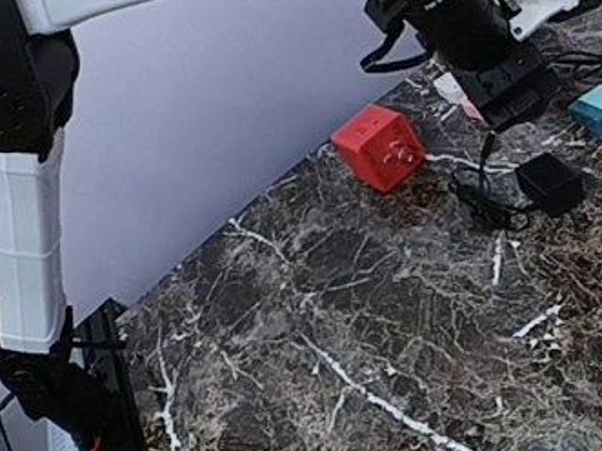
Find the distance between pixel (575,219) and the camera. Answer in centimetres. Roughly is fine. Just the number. 45
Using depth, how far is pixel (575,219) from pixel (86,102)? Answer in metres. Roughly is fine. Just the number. 0.54
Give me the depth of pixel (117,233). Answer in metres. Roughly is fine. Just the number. 0.76
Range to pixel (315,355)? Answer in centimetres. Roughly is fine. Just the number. 51
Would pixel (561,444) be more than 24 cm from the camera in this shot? Yes.
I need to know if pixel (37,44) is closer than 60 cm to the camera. Yes.
